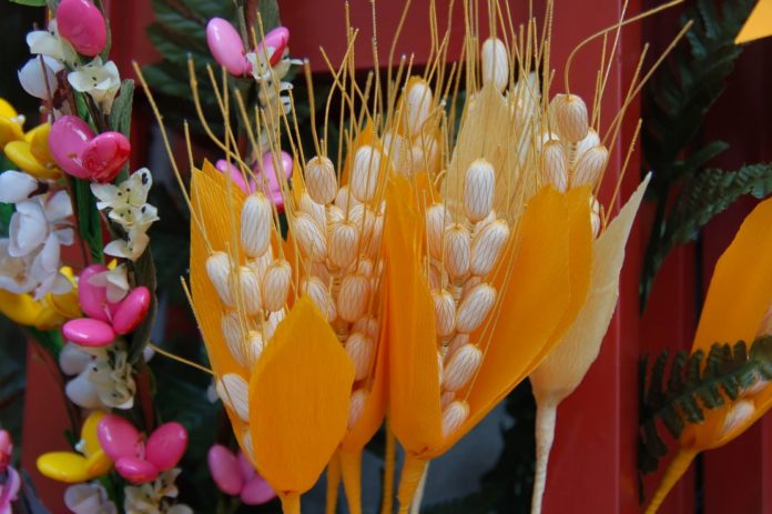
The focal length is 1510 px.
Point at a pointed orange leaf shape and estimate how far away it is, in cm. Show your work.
Pixel: (298, 400)
Endpoints: (287, 493), (312, 302)
Apparent span = sqrt((312 - 287)^2 + (493 - 302)^2) = 193 px
Real span ≈ 5.9 cm
Depth = focal length * real span / apparent span = 1510 * 5.9 / 193 = 46.2 cm
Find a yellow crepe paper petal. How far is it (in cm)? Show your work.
Pixel: (410, 328)
Endpoints: (397, 177), (419, 452)
Apparent span = sqrt((419 - 397)^2 + (452 - 177)^2) = 276 px
Real span ≈ 8.8 cm
Depth = focal length * real span / apparent span = 1510 * 8.8 / 276 = 48.1 cm
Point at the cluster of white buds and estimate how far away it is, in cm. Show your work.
Pixel: (464, 281)
Endpoints: (446, 434), (475, 161)
Apparent span = sqrt((475 - 446)^2 + (434 - 161)^2) = 275 px
Real span ≈ 8.8 cm
Depth = focal length * real span / apparent span = 1510 * 8.8 / 275 = 48.3 cm
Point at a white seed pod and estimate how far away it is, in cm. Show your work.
Pixel: (255, 224)
Endpoints: (254, 257), (257, 192)
Apparent span = sqrt((257 - 254)^2 + (257 - 192)^2) = 65 px
Real span ≈ 2.0 cm
Depth = focal length * real span / apparent span = 1510 * 2.0 / 65 = 46.5 cm
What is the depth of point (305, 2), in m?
0.633
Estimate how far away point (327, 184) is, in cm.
49.4
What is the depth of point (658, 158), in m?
0.618
